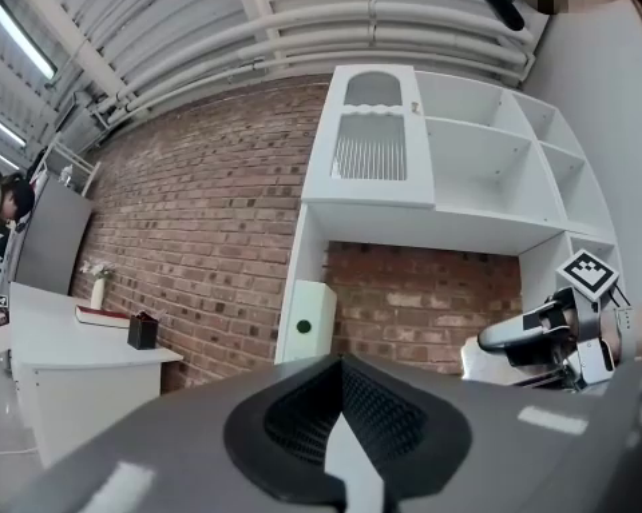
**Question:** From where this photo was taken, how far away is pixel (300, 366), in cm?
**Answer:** ~9.5 centimeters.

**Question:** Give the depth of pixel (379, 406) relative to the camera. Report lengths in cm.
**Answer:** ~7.3 centimeters.

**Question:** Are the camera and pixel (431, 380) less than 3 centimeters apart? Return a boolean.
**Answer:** False

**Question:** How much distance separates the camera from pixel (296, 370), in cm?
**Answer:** ~9.1 centimeters.

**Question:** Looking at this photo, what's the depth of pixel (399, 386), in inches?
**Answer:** ~2.7 inches.

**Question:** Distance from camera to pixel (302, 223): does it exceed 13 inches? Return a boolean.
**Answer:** True

